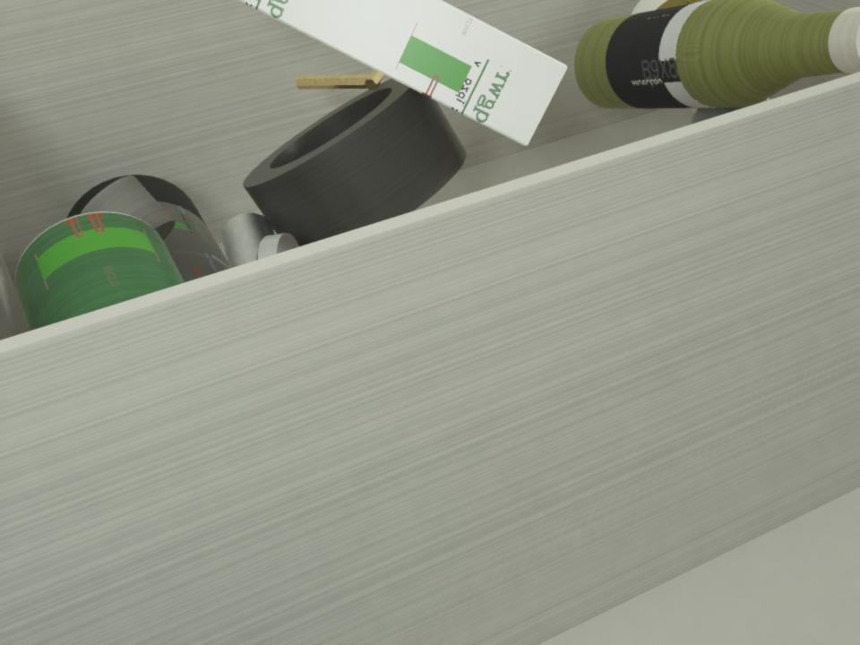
### How distant is the hex key at pixel <340, 81> from the bottle at pixel <712, 54> in cm? Roughly is fine. Digits only.
20

### Order the surface at <547, 327> and the bottle at pixel <712, 54> by distance to the camera: which is closest?
surface at <547, 327>

### Measure how far the surface at <211, 149> and the surface at <333, 227> are from each other. Use cm. Roughly is fine. Digits only.
22

### quick q: the hex key at pixel <340, 81> under 100 centimetres from the cam? Answer yes or no.
Yes.

### What distance separates the surface at <266, 329> from the surface at <329, 126> in cm? Roughly is fine. Digits only.
30

### Please tell me the depth of the surface at <333, 227> as seen from the camera. Use cm. Roughly is fine. Digits only.
45

